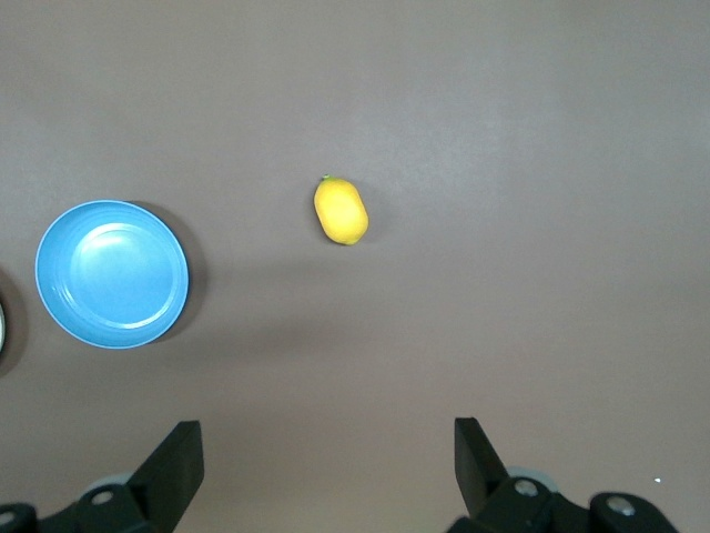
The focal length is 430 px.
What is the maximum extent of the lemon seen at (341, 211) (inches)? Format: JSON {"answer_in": 4}
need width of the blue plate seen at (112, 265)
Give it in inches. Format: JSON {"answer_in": 8}
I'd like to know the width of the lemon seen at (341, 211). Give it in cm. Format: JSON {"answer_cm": 6}
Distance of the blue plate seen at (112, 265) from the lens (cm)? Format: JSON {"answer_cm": 58}
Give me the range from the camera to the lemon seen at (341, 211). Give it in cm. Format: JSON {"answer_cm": 53}
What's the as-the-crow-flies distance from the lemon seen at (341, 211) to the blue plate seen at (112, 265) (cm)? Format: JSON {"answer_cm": 32}
